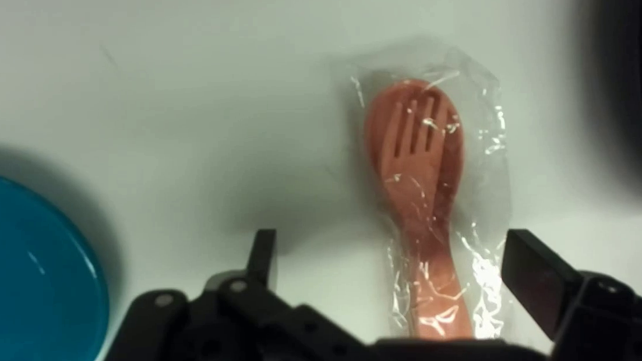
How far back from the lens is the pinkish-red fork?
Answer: Roughly 16.7cm.
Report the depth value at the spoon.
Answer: 16.9cm.
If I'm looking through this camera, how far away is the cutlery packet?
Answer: The depth is 17.1cm.
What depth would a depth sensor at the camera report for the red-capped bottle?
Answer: I can't find the red-capped bottle in this picture.
